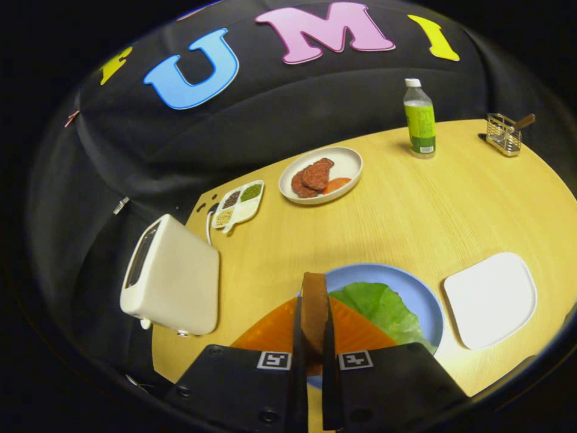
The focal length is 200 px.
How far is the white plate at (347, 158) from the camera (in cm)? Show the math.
Physical span ≈ 20.9 cm
Edge pixels: (279, 190), (362, 162)
Span in the image = √((362 − 279)² + (190 − 162)²) = 88 px
Depth = focal length × physical span / span in the image = 200 × 20.9 / 88 = 47.5 cm
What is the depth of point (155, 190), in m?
0.66
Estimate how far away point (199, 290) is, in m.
0.28
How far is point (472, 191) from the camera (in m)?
0.29
